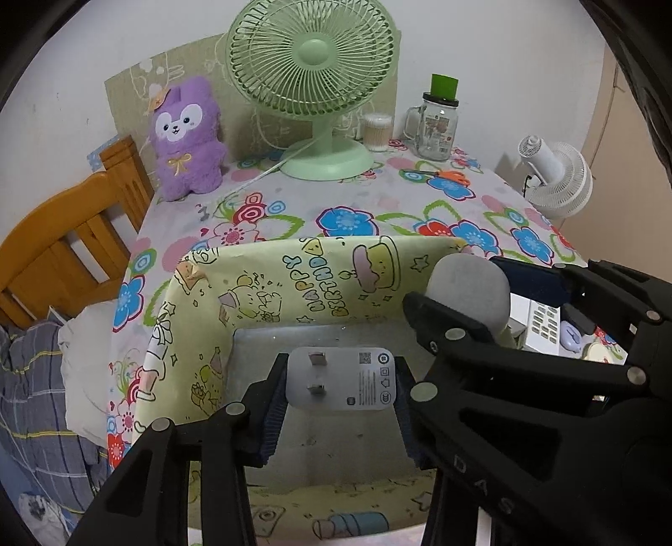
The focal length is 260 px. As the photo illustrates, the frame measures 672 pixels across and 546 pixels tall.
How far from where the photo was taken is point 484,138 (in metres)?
0.583

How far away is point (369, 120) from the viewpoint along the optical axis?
1.386ft

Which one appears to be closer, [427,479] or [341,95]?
[427,479]

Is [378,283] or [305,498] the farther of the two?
[378,283]

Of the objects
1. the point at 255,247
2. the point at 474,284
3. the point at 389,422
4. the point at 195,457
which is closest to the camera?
the point at 195,457

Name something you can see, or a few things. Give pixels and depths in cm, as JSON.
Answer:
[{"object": "yellow birthday-print box", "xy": [269, 290], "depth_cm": 17.5}, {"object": "white plug adapter", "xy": [342, 379], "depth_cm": 9.6}]

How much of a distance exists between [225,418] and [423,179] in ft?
1.460

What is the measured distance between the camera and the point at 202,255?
14.8 centimetres

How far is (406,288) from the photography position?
183 mm

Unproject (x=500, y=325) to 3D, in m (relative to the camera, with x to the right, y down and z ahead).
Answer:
(0.076, 0.015, 0.103)

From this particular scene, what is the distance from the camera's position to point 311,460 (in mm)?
155

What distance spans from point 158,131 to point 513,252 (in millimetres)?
583

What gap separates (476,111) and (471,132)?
2.82 inches

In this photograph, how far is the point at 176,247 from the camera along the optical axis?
0.979ft

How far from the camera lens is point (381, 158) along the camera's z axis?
17.49 inches

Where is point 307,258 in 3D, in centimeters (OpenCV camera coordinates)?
(-1.9, -2.1, 15.8)

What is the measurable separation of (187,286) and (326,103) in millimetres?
281

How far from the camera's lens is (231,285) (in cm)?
17.0
